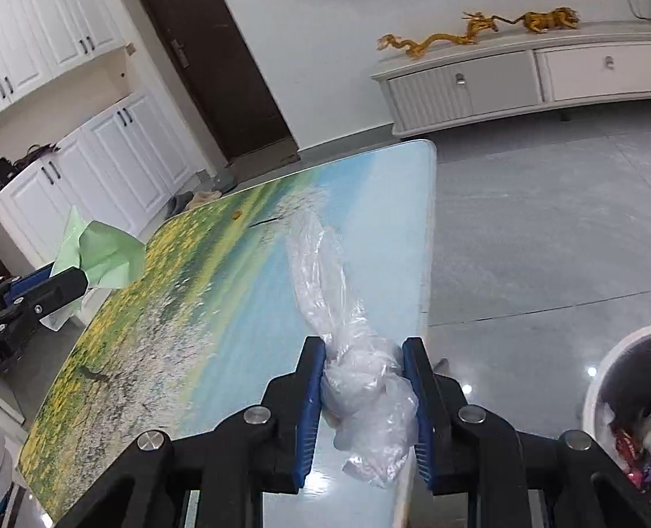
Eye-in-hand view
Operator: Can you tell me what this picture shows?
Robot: Black gripper jaws with blue pads hold a crumpled clear plastic bag over a table printed with a colourful landscape, in a room with white cabinets, a grey tiled floor and golden dragon-like figurines on a sideboard.
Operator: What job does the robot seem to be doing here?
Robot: Clearing rubbish off a table
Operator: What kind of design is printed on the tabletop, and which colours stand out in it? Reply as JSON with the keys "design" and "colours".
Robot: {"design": "landscape with flowers", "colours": ["yellow", "green", "blue", "white"]}
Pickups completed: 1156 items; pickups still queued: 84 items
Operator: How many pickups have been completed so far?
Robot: 1156 items
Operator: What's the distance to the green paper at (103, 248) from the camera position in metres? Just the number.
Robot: 0.203
